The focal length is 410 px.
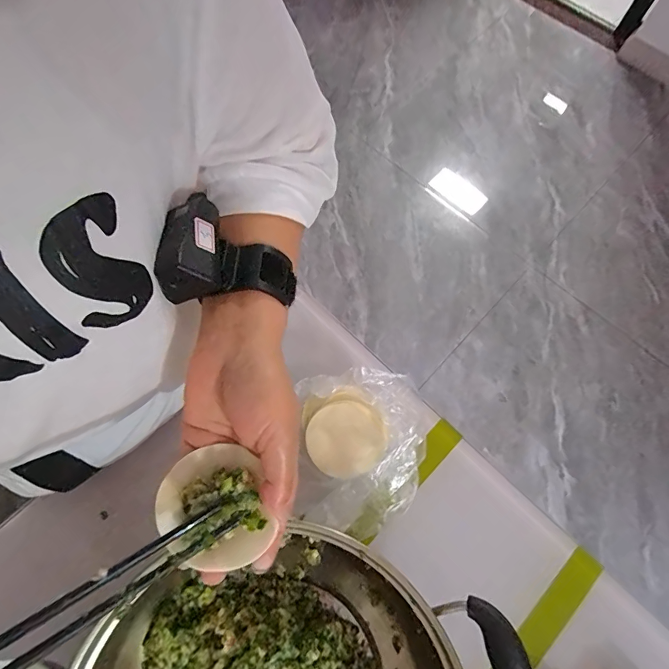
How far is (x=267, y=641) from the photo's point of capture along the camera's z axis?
341mm

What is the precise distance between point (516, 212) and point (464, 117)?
1.620 feet

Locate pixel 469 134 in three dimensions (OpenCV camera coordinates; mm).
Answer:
(507, -751, 1541)

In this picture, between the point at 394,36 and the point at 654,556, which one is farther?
the point at 394,36

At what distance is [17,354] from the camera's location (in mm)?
194

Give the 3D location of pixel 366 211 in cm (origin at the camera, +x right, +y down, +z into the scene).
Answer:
(11.1, -42.4, 141.3)

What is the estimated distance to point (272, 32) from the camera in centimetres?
23.4

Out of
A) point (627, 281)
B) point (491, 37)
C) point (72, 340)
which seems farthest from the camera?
point (491, 37)

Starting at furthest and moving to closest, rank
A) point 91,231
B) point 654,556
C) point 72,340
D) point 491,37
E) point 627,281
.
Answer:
point 491,37 → point 627,281 → point 654,556 → point 72,340 → point 91,231

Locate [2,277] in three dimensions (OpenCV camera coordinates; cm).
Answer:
(-13.7, -2.4, 16.8)

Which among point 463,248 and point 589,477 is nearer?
point 589,477

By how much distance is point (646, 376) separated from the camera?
122.5 cm

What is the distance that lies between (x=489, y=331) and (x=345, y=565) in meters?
1.028

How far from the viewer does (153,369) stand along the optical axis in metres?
0.292

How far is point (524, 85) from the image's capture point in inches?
62.88

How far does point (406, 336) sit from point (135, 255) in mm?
1110

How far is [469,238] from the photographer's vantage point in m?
1.376

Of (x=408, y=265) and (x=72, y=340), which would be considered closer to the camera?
(x=72, y=340)

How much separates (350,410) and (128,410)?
0.668 feet

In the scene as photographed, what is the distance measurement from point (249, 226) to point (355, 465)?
25.0 centimetres

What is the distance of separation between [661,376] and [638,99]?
102.5cm

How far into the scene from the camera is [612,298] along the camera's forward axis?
4.251 feet

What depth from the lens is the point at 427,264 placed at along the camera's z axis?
133.5 cm
